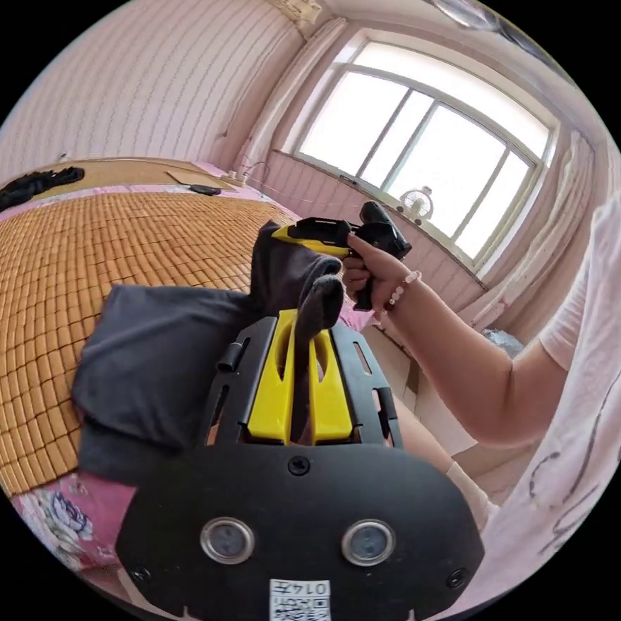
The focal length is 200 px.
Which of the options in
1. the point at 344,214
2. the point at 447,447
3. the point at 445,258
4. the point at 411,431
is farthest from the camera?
the point at 344,214

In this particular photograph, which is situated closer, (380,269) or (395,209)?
(380,269)

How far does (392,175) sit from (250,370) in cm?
183.4

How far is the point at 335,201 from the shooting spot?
1.494m

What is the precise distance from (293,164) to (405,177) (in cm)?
99.8

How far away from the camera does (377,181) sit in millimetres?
1425

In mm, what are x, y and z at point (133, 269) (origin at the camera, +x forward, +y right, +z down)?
(278, -331, -77)

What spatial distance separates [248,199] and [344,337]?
1.135m

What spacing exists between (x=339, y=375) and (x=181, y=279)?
14.37 inches

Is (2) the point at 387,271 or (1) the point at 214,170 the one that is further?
(1) the point at 214,170

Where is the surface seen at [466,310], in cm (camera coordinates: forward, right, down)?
(119.7, 113.9, 0.3)

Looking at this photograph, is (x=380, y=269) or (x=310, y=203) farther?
(x=310, y=203)

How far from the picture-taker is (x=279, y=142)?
1.516m

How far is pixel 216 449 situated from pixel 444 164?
1.921 m

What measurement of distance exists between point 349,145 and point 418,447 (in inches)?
81.55

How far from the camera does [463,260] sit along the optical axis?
1.218m

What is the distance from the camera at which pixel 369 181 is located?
4.778ft

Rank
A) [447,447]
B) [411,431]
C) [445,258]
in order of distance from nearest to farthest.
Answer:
1. [411,431]
2. [447,447]
3. [445,258]

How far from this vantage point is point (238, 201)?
2.834 feet

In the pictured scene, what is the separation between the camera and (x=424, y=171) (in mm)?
1201

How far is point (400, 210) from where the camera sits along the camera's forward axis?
1.284m

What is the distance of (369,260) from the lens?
0.791ft

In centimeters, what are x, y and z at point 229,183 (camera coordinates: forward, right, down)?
(111.1, -54.1, -85.7)
